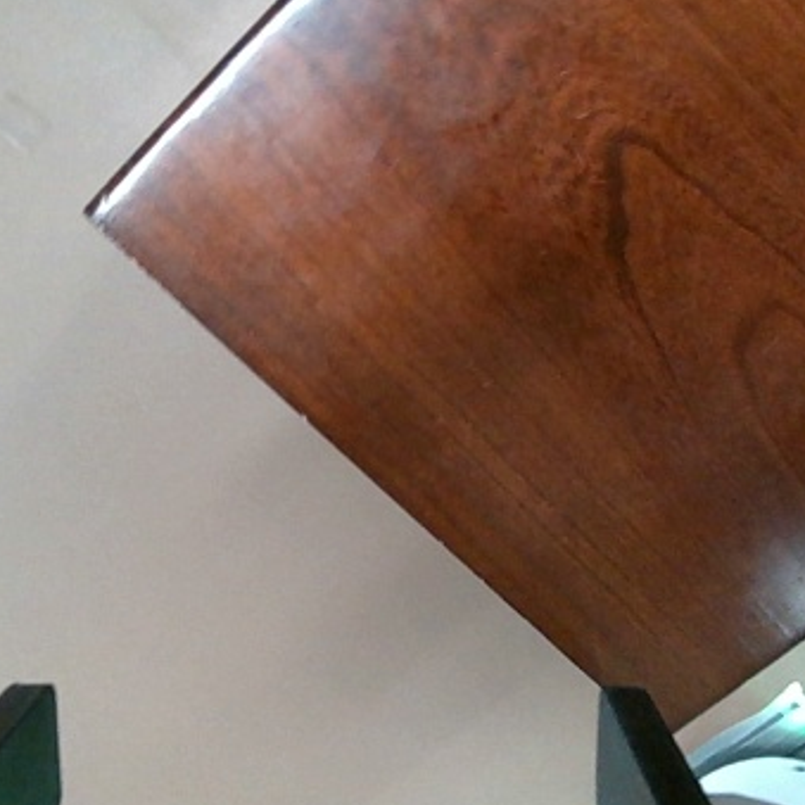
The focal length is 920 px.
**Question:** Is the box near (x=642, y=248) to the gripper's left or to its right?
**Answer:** right

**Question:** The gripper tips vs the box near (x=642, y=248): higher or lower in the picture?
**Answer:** lower

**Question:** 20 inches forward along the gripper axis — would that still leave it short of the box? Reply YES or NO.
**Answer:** NO

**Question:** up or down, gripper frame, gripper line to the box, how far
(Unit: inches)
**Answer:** up by 3.7 inches

